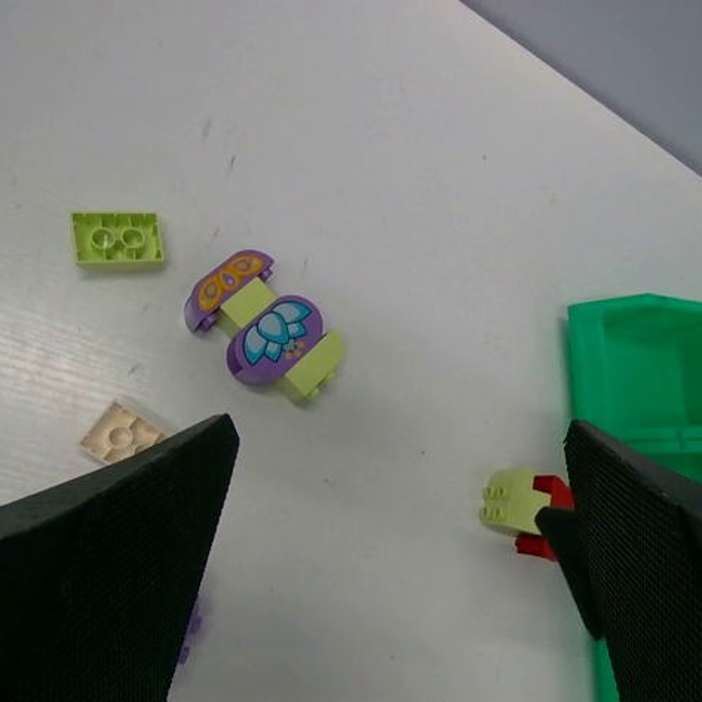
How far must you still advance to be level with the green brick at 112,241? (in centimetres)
18.9

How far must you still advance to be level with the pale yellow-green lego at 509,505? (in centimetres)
11.2

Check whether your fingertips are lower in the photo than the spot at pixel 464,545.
no

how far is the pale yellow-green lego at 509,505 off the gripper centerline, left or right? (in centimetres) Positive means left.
-7.1

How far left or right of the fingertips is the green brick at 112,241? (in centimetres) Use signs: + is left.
18.1

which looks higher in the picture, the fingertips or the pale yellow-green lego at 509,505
the fingertips

